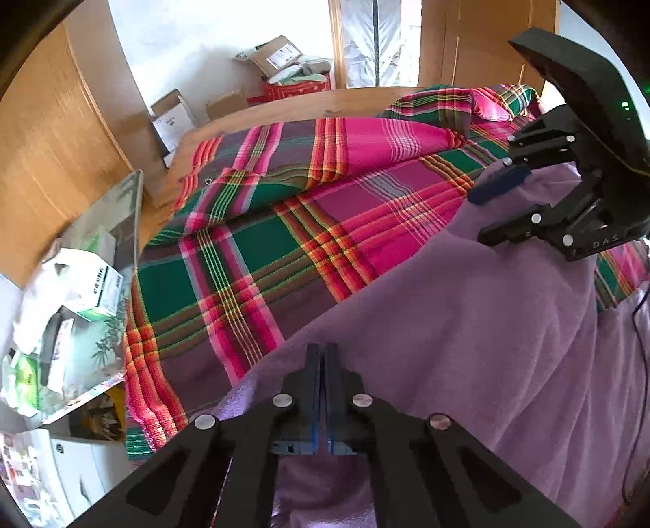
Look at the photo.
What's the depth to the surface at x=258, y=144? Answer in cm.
22
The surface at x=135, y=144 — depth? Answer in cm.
57
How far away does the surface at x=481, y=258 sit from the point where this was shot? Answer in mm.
136
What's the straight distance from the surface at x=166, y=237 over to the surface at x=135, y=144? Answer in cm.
82
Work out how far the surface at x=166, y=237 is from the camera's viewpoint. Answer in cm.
14
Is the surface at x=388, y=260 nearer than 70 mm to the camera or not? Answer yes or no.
no
